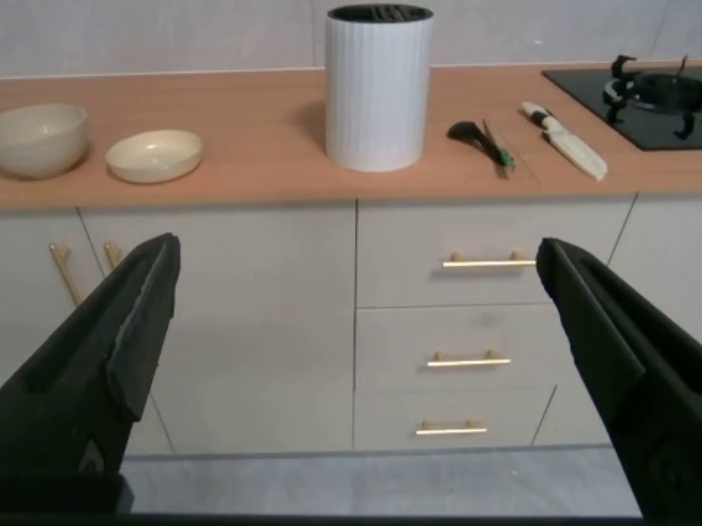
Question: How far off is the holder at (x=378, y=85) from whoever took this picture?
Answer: 56.0 centimeters from the camera.

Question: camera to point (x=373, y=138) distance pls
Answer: Depth: 59.7 centimeters.

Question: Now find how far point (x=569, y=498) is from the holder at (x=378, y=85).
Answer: roughly 94.9 centimeters

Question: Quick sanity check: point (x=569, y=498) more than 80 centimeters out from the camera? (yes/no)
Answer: Yes

